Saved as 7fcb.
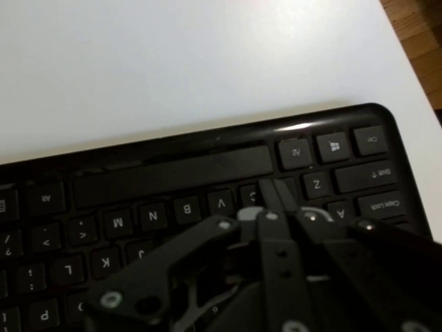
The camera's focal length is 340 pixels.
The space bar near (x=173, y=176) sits 188 millimetres from the camera.
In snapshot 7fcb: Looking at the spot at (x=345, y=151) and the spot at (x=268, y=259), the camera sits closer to the spot at (x=268, y=259).
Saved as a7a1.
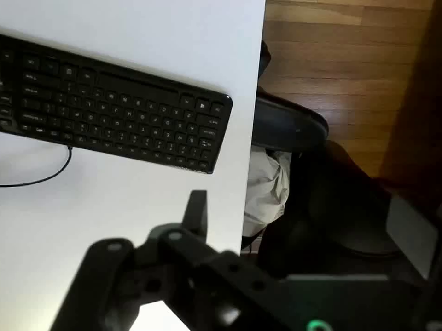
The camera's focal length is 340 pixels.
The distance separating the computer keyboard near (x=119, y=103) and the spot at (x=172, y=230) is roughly 422 millimetres.
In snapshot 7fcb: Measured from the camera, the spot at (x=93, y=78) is 206 millimetres away.
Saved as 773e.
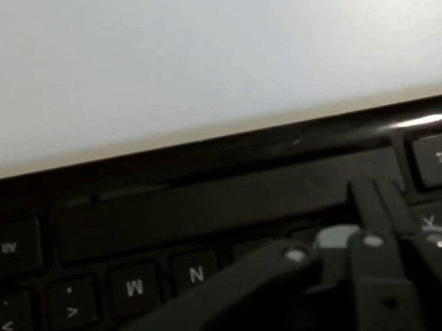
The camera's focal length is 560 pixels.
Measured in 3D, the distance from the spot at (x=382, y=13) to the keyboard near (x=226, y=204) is 98 millimetres.
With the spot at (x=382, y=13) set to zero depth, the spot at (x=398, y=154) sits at -28 millimetres.
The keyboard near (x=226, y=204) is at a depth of 177 millimetres.
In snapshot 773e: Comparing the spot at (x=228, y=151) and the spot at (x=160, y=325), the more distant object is the spot at (x=228, y=151).
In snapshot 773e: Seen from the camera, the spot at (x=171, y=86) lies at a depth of 205 millimetres.
